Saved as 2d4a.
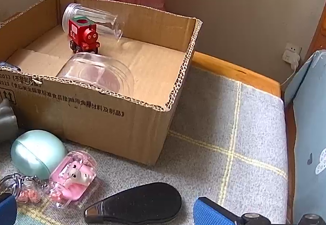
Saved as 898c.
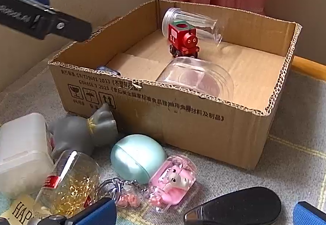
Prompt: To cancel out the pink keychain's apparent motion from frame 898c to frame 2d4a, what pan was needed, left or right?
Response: left

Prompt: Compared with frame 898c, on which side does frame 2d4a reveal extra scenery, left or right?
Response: right

